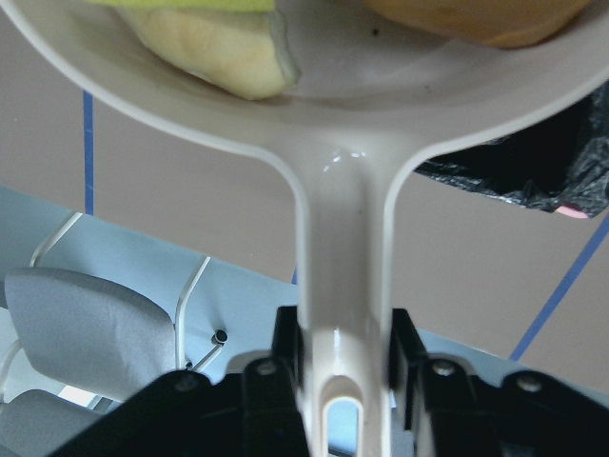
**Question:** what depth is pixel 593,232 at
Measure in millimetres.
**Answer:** It's about 362 millimetres away.

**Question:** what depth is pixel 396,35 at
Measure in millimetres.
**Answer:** It's about 171 millimetres away.

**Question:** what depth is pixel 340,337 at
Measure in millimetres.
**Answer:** It's about 141 millimetres away.

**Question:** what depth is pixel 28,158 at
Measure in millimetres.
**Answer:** It's about 457 millimetres away.

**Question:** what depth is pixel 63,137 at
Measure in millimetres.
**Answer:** It's about 437 millimetres away.

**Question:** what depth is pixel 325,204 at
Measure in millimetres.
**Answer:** It's about 136 millimetres away.

